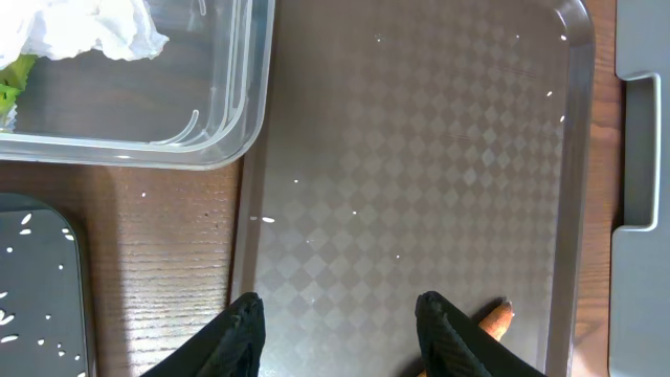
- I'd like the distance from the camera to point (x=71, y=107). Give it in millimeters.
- 169 millimeters
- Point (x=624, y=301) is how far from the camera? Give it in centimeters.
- 33.7 centimeters
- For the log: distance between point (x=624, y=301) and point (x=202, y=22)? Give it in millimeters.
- 443 millimeters
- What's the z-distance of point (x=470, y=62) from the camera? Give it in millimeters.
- 270 millimeters
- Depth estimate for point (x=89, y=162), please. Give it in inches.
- 6.8 inches
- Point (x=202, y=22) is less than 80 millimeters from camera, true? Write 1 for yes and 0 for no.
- 0
